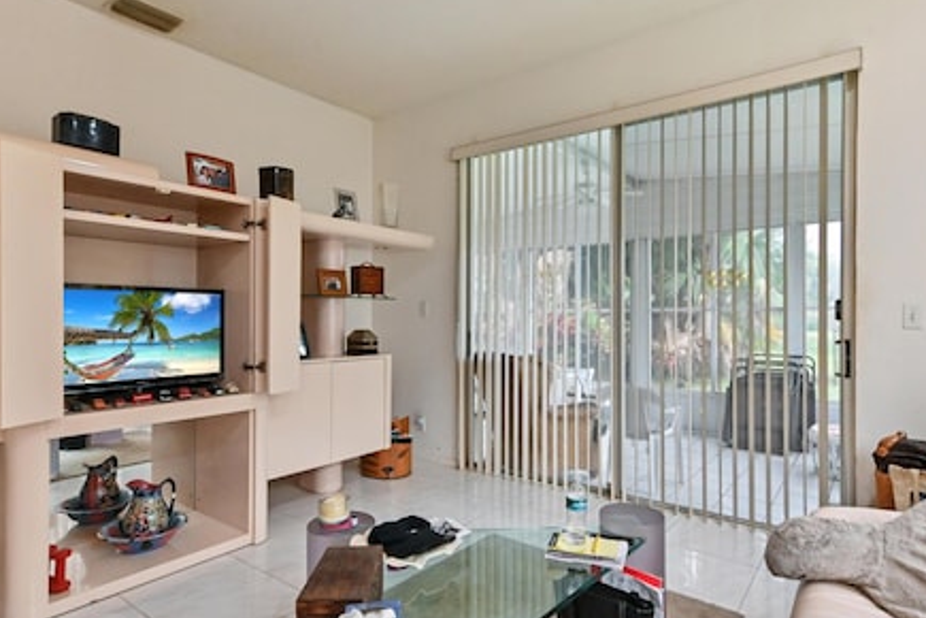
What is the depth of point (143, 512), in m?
2.471
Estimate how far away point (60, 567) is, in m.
2.090
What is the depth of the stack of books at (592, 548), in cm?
168.1
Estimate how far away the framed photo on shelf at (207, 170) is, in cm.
279.1
